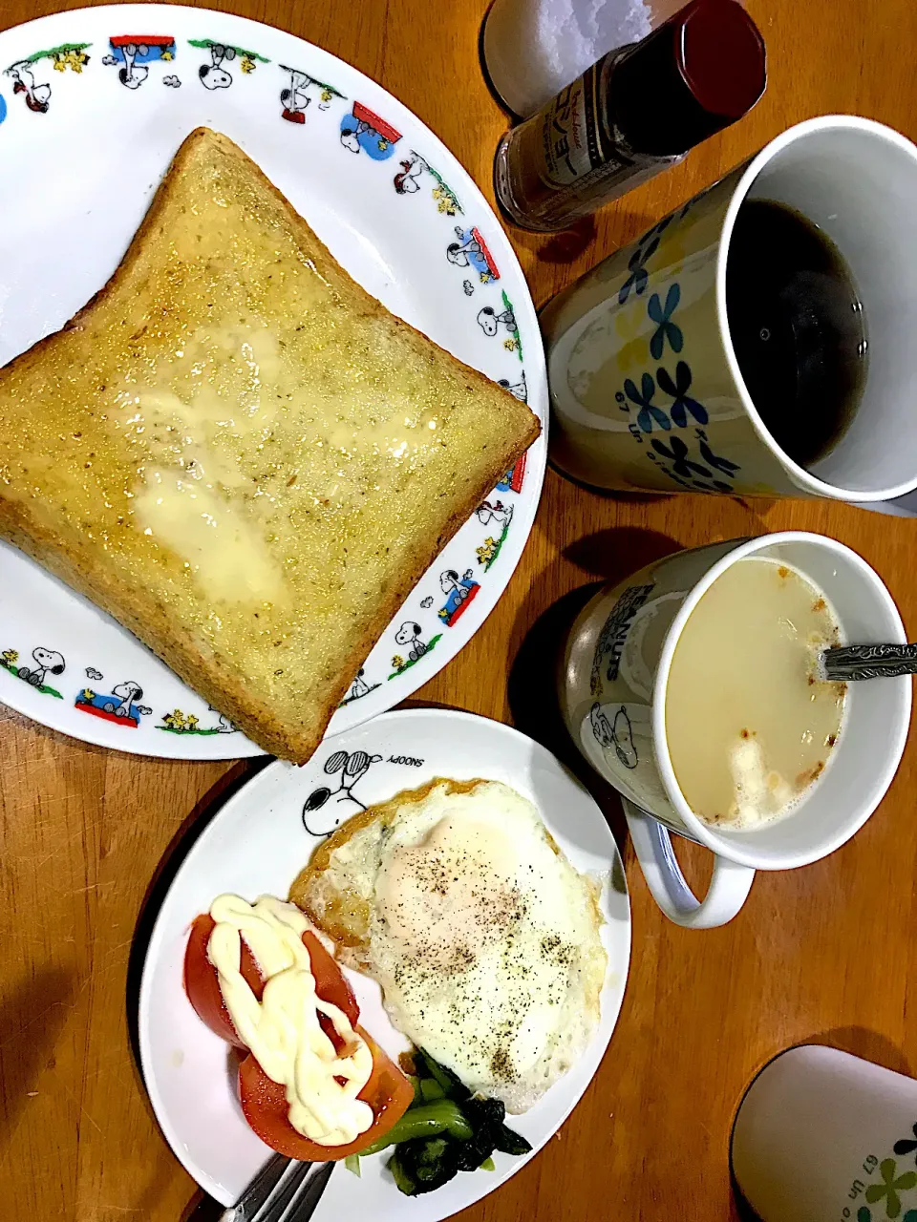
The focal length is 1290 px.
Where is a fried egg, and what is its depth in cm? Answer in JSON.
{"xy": [467, 932], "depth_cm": 39.3}
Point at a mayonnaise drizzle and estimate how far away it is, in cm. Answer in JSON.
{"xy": [290, 1020], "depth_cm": 35.7}
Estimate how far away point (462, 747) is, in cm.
39.0
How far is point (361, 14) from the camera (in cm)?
36.4
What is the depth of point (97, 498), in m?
0.322
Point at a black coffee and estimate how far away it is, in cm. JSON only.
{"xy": [795, 326], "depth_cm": 33.1}
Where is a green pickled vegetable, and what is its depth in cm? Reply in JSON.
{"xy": [424, 1125], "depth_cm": 38.2}
